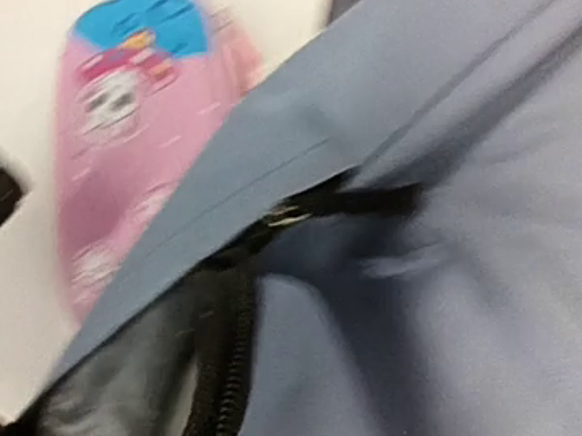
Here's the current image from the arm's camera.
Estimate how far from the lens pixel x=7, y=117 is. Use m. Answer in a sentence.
The range from the camera to pixel x=7, y=117 is 0.340 metres.
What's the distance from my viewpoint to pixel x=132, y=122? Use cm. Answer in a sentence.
Looking through the camera, pixel x=132, y=122 is about 27.5 centimetres away.
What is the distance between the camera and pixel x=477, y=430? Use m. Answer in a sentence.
Pixel x=477, y=430 lies at roughly 0.207 metres from the camera.
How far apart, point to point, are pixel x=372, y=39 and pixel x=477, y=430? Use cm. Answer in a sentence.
Pixel x=372, y=39 and pixel x=477, y=430 sit about 16.4 centimetres from each other.
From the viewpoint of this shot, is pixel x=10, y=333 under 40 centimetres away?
Yep.
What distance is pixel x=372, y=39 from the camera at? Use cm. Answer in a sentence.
Measured from the camera, pixel x=372, y=39 is 22.1 centimetres away.
